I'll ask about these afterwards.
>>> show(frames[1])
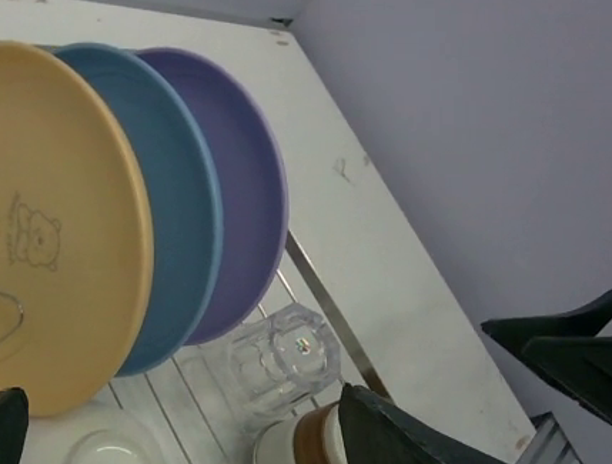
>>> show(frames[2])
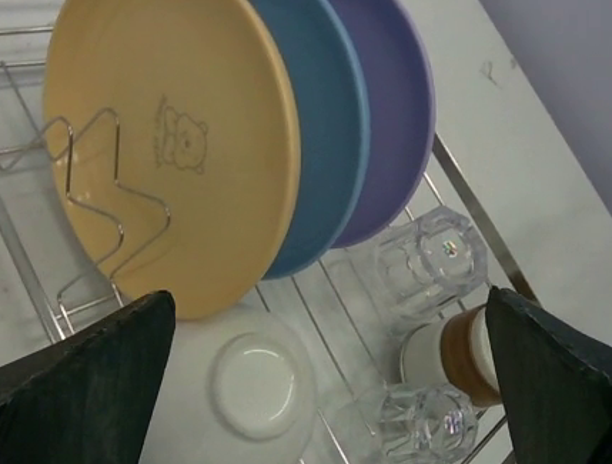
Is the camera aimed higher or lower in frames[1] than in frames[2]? higher
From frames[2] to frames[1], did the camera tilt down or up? up
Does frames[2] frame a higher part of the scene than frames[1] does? no
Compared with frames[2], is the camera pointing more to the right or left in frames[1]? right
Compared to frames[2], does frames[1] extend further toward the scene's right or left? right
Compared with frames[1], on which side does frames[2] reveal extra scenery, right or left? left
